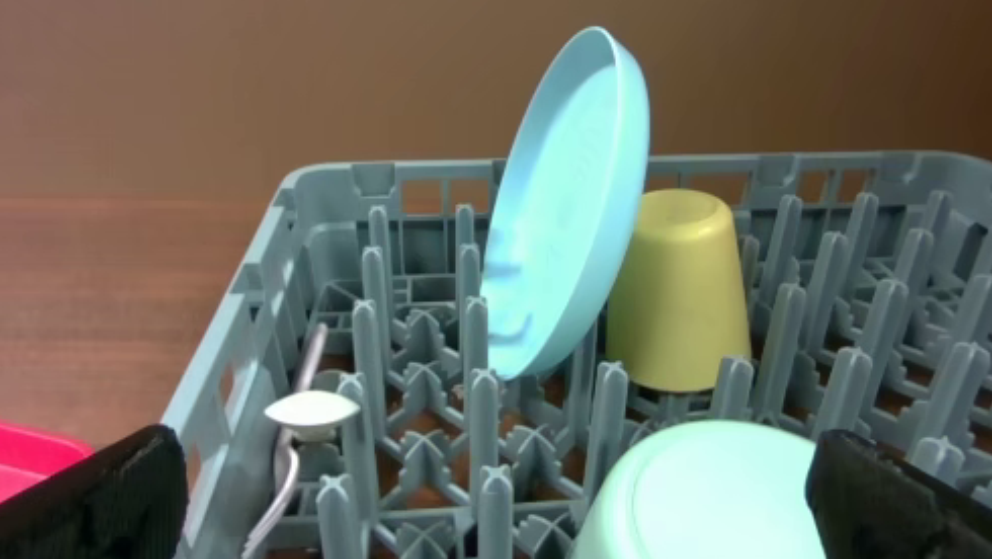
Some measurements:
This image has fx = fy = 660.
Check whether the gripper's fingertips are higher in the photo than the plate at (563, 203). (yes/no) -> No.
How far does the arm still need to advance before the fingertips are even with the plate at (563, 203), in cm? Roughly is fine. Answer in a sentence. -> The fingertips would come level with the plate at (563, 203) after a forward move of 29 centimetres.
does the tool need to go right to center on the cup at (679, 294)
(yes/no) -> Yes.
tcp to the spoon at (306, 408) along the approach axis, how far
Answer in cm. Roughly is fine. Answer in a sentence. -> The forward distance from the fingertips along the gripper's pointing direction to the spoon at (306, 408) is 10 centimetres.
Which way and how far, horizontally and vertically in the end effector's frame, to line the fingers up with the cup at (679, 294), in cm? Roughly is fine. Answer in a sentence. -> The alignment correction needed for the cup at (679, 294) in the gripper's frame is 8 centimetres to the right and 9 centimetres down.
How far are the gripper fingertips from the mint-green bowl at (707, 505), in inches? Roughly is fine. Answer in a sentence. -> Measured from the fingertips, the mint-green bowl at (707, 505) is 5 inches away.
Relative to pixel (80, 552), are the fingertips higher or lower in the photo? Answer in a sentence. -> In the photo, the fingertips appear higher than pixel (80, 552).
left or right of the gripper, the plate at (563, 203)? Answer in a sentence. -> The lateral correction needed for the plate at (563, 203) is to the right.
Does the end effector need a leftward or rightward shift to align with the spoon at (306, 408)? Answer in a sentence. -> Relative to my fingers, the spoon at (306, 408) is on my left.
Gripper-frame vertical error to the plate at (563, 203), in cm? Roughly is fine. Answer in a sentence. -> In the gripper's own frame, the vertical correction needed to align with the plate at (563, 203) is 8 centimetres down.
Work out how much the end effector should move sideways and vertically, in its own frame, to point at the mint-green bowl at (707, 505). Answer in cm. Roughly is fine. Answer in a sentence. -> To line the gripper up with the mint-green bowl at (707, 505) in its own frame, it should move 6 centimetres to the right and 9 centimetres down.
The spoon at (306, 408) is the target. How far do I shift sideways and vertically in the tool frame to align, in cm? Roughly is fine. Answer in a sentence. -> To center the spoon at (306, 408) on the tool axis, the gripper moves 6 centimetres to the left and 8 centimetres down.
